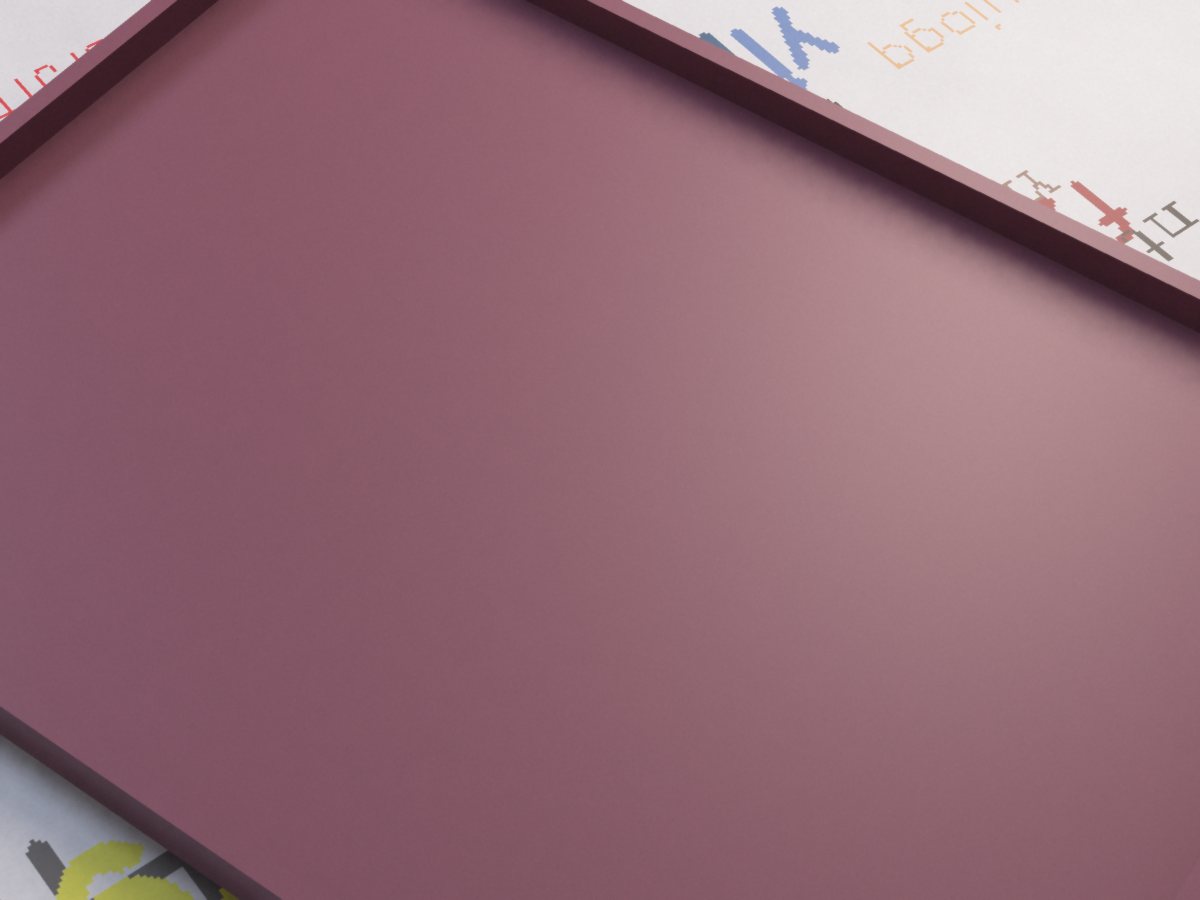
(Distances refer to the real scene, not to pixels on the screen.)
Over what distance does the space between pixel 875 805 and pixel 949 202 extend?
12.0 cm

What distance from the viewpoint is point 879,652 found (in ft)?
1.122

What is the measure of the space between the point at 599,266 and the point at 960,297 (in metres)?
0.061

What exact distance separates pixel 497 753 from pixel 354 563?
0.040 metres

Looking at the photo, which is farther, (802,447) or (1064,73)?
(1064,73)

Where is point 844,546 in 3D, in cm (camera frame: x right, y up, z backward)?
(3.8, -1.5, -35.4)

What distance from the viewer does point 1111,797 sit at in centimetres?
32.8

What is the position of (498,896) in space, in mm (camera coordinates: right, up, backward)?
(-14, -62, -316)

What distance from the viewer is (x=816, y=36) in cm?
42.9

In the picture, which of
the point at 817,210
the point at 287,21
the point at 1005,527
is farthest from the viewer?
the point at 287,21

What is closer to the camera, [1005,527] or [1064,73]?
[1005,527]

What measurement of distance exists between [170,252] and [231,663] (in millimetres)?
84

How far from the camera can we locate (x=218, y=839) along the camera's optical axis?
31.2cm

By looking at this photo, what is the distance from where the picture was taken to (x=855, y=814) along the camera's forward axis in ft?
1.066

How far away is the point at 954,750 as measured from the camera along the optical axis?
0.332m

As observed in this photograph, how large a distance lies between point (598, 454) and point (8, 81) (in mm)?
138

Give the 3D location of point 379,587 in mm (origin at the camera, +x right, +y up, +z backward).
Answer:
(-34, -21, -347)

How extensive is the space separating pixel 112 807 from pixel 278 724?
0.026 meters

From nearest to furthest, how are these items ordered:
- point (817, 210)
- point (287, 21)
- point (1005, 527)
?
1. point (1005, 527)
2. point (817, 210)
3. point (287, 21)

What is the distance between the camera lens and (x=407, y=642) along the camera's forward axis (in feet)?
1.118

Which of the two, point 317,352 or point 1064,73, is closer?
point 317,352

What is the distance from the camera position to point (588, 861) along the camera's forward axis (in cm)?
31.9

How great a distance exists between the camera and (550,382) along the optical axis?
1.221ft
